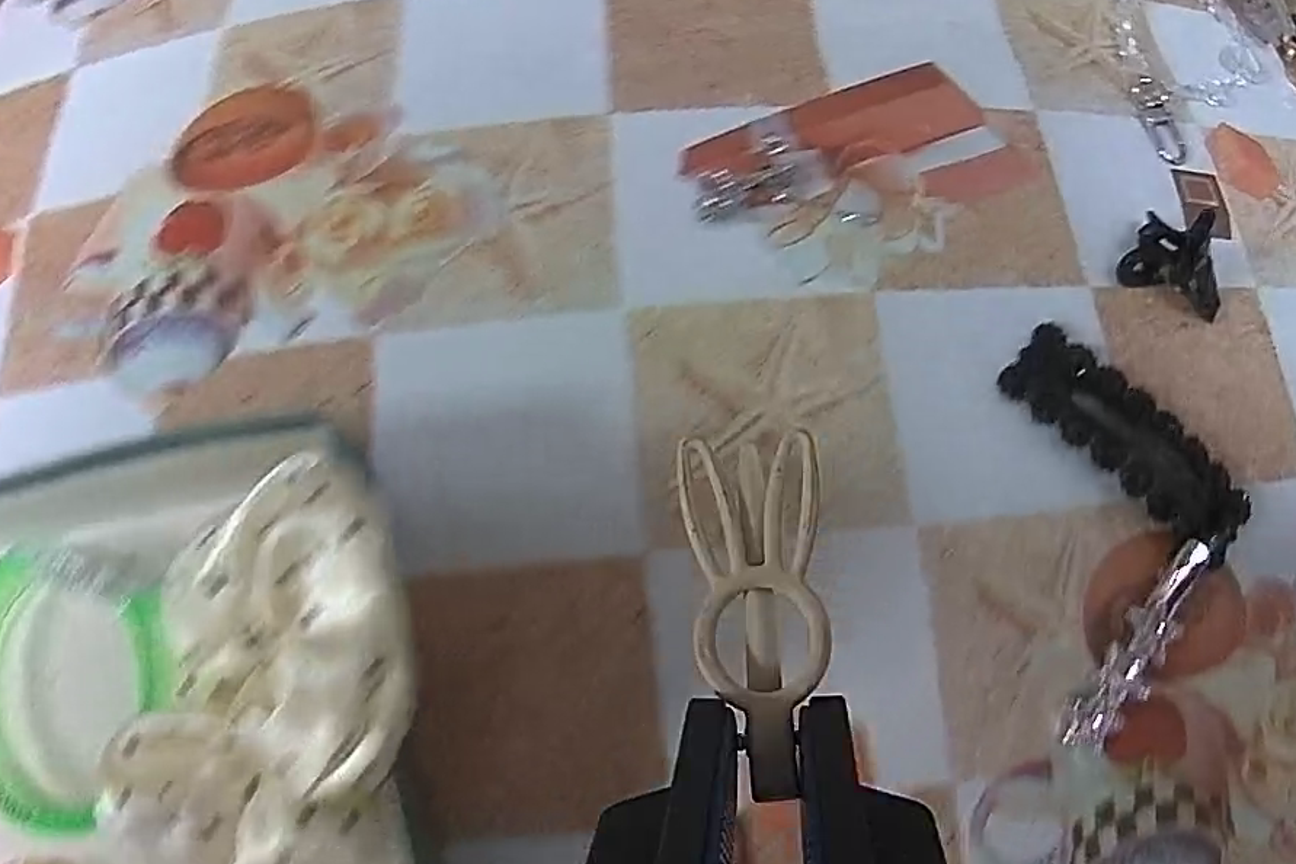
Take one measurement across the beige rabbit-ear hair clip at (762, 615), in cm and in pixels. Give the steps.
True size ~ 1.9 cm
Endpoints: (696, 620), (827, 611)
Apparent size = sqrt((827 - 696)**2 + (620 - 611)**2) = 131 px
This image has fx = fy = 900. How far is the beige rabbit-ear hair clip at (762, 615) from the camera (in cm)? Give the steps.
Distance from the camera = focal length * true size / apparent size = 900 * 1.9 / 131 = 13.1 cm
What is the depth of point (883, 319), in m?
0.234
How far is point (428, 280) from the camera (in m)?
0.221
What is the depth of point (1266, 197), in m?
0.267
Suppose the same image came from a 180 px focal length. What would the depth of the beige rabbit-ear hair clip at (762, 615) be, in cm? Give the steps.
Distance from the camera = focal length * true size / apparent size = 180 * 1.9 / 131 = 2.6 cm
